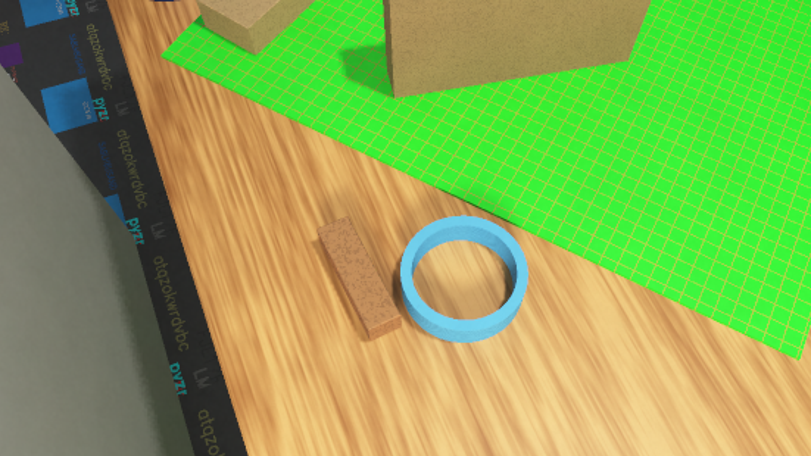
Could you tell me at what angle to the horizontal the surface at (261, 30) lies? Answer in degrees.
89°
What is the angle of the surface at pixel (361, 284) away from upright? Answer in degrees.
90°
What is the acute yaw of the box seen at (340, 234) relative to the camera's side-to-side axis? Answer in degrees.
64°
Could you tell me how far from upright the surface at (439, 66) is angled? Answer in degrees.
0°
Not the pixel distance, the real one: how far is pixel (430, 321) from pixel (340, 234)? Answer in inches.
3.7 inches
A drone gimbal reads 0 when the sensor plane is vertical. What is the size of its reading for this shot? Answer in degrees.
60°
